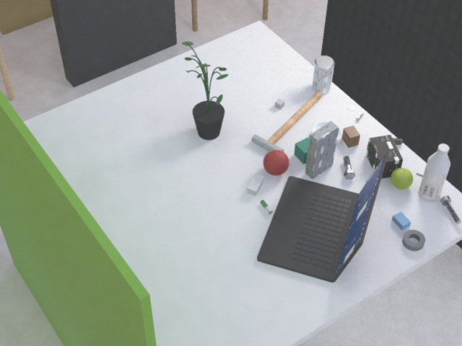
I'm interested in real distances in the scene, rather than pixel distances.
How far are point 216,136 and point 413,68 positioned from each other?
84.1 cm

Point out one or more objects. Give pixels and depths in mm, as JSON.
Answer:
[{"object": "block", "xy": [401, 220], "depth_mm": 2208}, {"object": "laptop", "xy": [319, 226], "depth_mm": 2201}]

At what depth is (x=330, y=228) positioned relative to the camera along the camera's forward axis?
219.8cm

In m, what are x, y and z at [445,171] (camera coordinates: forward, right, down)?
(2.181, 0.619, -0.005)

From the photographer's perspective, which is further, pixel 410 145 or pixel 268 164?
pixel 410 145

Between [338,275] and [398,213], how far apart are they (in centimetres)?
30.9

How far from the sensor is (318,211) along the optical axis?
2239 mm

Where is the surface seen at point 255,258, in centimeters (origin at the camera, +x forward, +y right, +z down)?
(214.0, 7.0, 24.2)

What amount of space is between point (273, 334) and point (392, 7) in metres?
1.362

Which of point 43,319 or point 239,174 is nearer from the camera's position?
point 239,174

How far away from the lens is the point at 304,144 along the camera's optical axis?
2367 mm

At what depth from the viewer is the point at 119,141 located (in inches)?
96.00

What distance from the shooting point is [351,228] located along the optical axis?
7.055ft

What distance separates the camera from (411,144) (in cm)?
300.3

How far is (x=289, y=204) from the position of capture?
2257 mm

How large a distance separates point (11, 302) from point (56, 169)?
1451mm

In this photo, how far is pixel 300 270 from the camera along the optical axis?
82.66 inches

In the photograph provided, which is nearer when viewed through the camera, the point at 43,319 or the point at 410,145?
the point at 43,319
